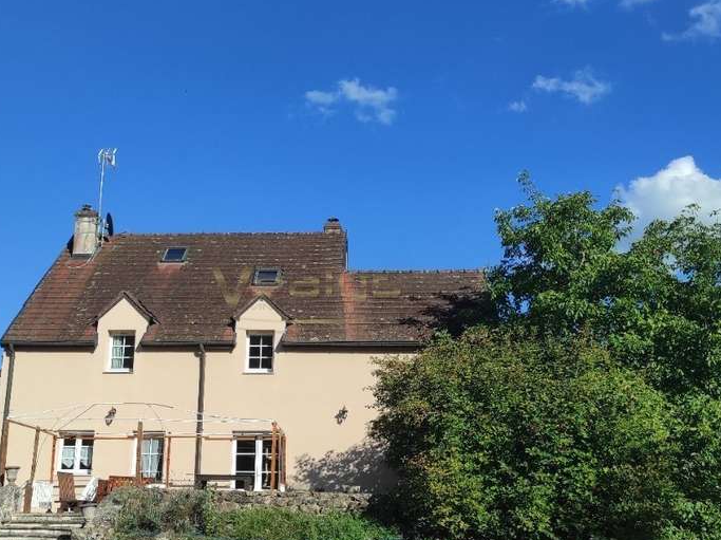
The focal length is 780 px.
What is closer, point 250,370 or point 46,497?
point 46,497

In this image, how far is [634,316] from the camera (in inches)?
750

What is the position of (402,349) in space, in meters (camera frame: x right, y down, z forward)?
(1.25, 2.40, 23.63)

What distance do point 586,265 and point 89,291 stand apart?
51.5 feet

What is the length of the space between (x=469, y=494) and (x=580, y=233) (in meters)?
8.25

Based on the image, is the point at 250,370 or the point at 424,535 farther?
the point at 250,370

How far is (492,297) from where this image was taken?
22.1 metres

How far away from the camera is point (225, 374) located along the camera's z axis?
2357 centimetres

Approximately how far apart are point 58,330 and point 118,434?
3.88m

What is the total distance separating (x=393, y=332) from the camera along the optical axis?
24099 mm

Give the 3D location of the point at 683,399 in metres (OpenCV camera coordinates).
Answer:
(7.22, 2.93, 17.98)

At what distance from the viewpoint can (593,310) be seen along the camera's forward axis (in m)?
19.3

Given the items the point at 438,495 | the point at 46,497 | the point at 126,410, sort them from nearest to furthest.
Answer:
the point at 438,495
the point at 46,497
the point at 126,410

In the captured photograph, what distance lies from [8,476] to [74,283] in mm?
7835

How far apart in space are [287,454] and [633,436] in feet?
35.1

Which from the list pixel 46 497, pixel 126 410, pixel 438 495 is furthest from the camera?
pixel 126 410

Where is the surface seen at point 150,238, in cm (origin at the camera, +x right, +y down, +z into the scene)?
(-771, -115, 2841)

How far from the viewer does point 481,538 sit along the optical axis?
16.0m

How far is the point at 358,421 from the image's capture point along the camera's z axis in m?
23.1

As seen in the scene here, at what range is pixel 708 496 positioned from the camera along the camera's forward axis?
17.3 m

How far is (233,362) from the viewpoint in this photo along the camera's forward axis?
23.7 m

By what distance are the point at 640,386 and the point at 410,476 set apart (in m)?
5.15

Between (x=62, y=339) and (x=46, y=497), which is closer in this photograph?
(x=46, y=497)
